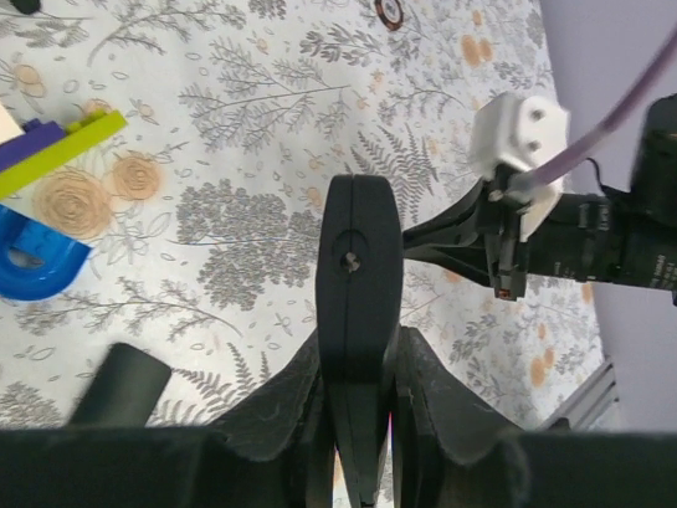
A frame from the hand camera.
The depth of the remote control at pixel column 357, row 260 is 9 cm.
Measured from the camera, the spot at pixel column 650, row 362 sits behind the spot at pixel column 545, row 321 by 11 cm.
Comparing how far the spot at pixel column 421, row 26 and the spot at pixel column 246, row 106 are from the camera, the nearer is the spot at pixel column 246, row 106.
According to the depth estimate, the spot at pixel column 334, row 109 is 46 cm from the camera.
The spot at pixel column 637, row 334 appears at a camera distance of 81 cm.
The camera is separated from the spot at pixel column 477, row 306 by 58 cm.
